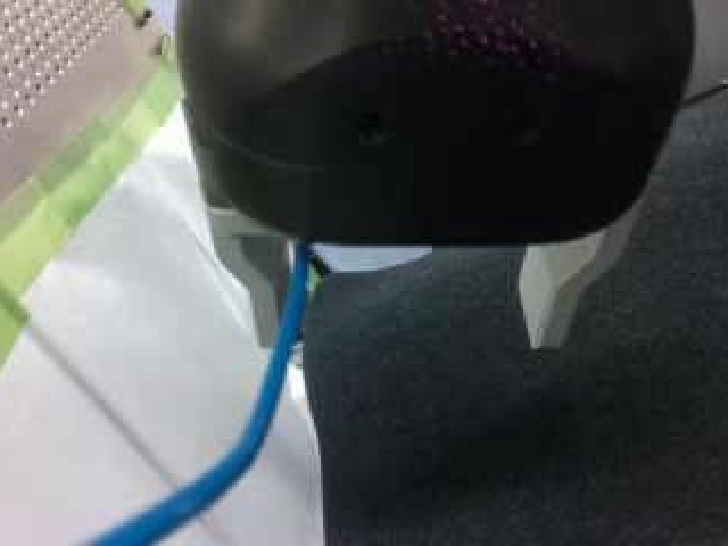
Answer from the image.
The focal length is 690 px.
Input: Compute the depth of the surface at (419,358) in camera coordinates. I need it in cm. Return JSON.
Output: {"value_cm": 69.9}
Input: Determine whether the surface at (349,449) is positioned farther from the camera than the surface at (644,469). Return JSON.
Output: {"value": true}
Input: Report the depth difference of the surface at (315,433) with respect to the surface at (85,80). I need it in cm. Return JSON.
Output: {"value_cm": 17.0}
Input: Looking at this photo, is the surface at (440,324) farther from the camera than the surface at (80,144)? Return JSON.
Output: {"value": true}
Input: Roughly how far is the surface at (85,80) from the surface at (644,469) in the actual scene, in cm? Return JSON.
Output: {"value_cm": 53.6}
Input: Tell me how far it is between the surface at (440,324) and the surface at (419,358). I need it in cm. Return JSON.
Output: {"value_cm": 4.2}
